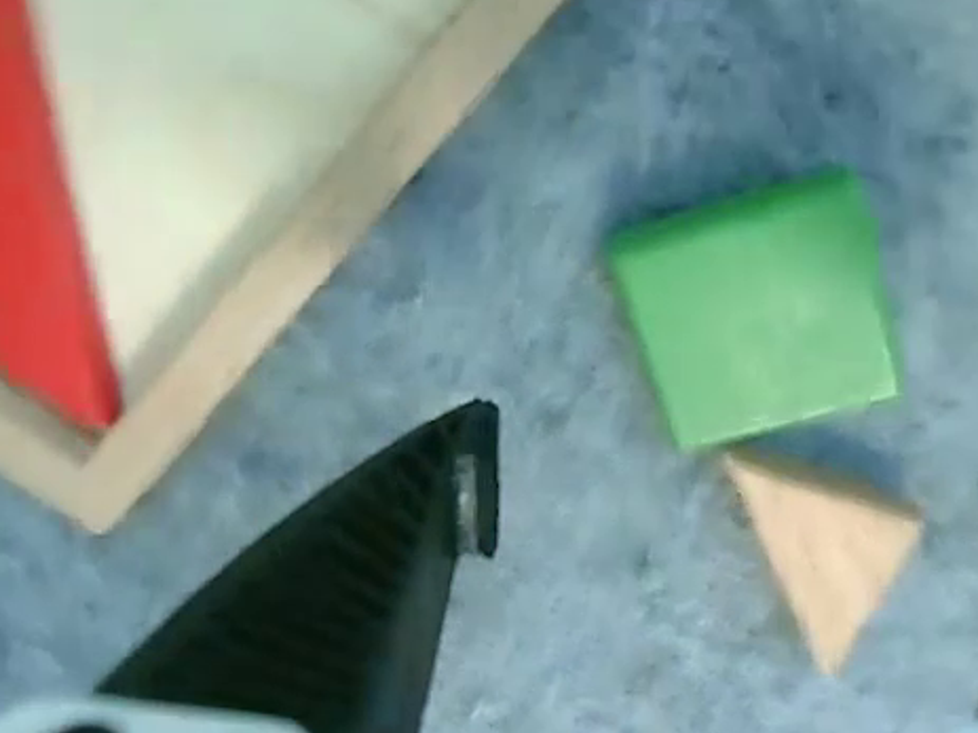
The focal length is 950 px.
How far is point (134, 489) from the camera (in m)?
0.144
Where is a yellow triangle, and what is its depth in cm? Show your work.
Position in the image: (839, 541)
Endpoints: (773, 568), (906, 507)
Size in pixels = sqrt((906 - 773)^2 + (568 - 507)^2) = 146 px
Real size: about 2.3 cm
Distance = focal length * real size / size in pixels = 950 * 2.3 / 146 = 15.0 cm
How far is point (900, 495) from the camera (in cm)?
15.5
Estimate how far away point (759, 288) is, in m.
0.133
